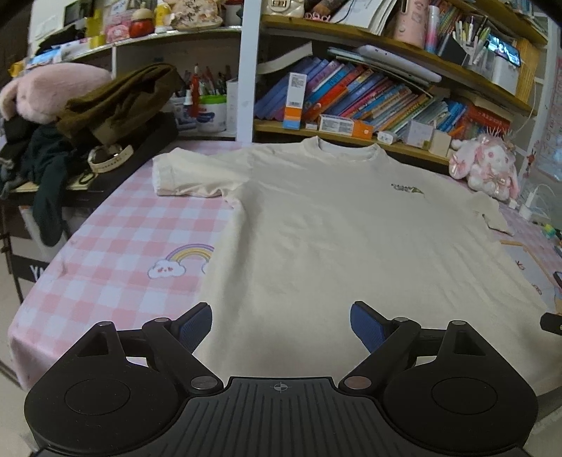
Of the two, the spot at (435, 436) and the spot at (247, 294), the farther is the spot at (247, 294).
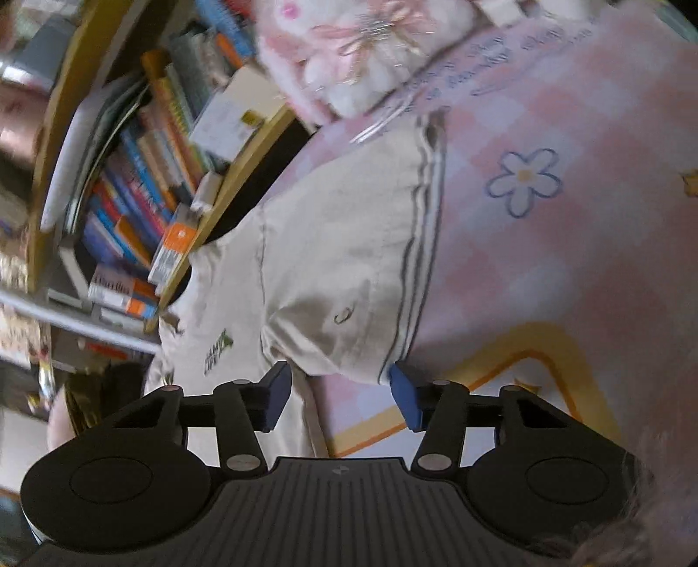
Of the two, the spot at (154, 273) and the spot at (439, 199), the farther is the spot at (154, 273).
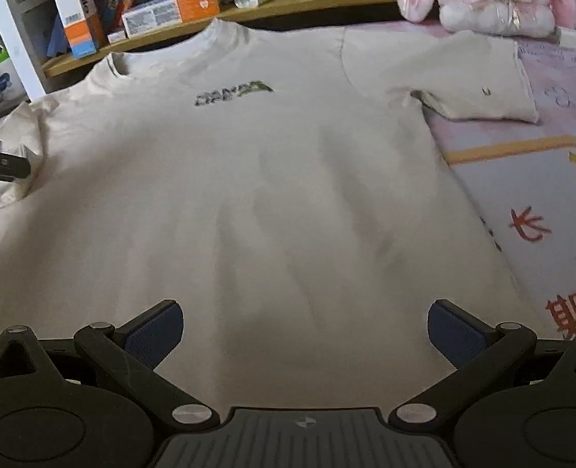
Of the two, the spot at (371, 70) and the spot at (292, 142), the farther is the spot at (371, 70).
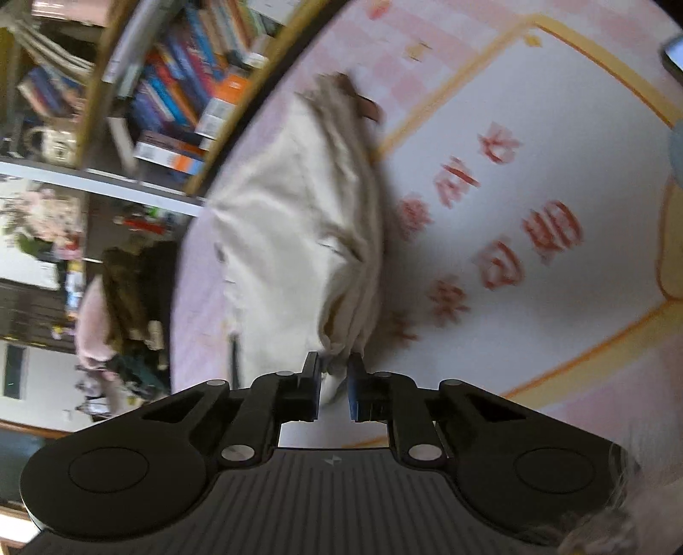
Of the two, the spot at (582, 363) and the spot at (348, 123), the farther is the spot at (348, 123).
